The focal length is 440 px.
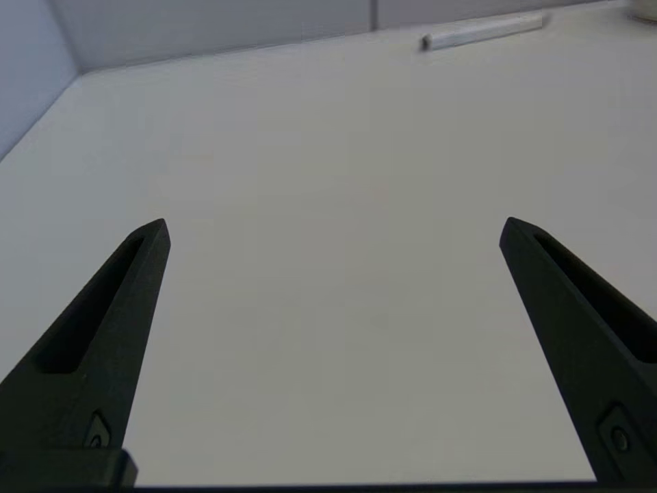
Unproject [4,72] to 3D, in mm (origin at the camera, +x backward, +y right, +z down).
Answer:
(-460, -351, -189)

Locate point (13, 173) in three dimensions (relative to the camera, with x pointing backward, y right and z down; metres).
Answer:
(-0.409, -0.304, -0.070)

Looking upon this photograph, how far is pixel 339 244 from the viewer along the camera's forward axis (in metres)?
0.284

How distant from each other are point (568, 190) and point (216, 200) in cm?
24.9

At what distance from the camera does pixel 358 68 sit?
1.698ft

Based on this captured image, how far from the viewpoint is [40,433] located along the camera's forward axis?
5.9 centimetres

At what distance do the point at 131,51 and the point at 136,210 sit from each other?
0.376 meters

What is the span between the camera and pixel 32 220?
0.343 metres

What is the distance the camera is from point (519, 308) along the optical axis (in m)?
0.233

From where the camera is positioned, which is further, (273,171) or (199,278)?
(273,171)

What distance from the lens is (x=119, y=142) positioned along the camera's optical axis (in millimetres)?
437

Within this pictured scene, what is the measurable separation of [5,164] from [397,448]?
0.460 meters

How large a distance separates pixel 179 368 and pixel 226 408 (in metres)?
0.037

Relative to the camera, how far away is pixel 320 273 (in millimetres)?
266

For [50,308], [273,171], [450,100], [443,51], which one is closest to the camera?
[50,308]

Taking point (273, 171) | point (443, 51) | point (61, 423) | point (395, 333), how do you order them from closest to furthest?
point (61, 423) → point (395, 333) → point (273, 171) → point (443, 51)

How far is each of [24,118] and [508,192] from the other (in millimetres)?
512

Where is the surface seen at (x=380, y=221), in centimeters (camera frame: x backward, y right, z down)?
(-29.8, 3.4, -1.7)

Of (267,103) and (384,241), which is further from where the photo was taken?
(267,103)

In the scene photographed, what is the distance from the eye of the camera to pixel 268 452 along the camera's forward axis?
0.187m

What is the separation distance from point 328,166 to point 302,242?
94 mm

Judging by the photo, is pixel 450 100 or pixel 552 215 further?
pixel 450 100

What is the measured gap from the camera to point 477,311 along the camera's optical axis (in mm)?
233
